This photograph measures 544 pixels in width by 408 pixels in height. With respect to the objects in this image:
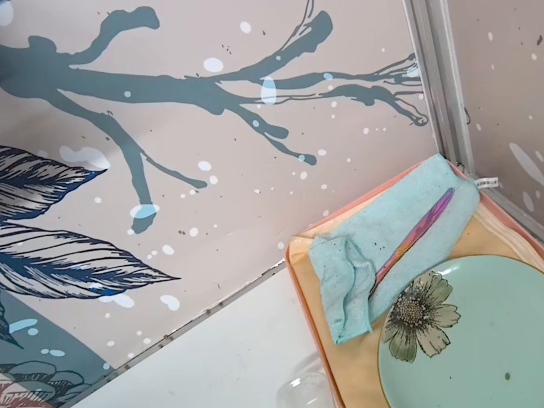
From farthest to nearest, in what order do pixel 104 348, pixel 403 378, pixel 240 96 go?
pixel 104 348 → pixel 240 96 → pixel 403 378

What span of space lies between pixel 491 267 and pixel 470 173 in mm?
234

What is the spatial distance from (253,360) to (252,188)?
0.20 m

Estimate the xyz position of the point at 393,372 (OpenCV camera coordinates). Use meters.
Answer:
(0.119, 0.155, 0.373)

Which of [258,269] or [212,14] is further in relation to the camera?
[258,269]

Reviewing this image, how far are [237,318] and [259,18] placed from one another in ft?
1.12

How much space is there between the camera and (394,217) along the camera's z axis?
52.1cm

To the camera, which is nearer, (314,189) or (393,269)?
(393,269)

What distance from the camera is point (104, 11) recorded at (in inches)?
17.46

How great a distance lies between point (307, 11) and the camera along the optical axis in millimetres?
476

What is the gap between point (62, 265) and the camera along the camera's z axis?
55.6cm

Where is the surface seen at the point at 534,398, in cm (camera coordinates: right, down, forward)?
(22.2, 15.6, 29.5)

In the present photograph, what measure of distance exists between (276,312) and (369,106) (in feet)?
0.93

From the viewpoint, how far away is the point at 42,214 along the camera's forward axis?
20.61 inches

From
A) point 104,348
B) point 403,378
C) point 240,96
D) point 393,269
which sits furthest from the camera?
point 104,348

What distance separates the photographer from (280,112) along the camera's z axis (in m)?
0.53

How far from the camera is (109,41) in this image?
45.6 centimetres

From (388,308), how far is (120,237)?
0.34 meters

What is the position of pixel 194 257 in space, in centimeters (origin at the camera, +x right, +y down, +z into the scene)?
(-9.7, 6.9, 59.2)

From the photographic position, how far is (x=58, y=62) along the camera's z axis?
0.46 meters

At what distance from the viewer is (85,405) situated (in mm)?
581

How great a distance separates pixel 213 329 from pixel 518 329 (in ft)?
1.26

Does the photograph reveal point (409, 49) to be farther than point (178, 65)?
Yes
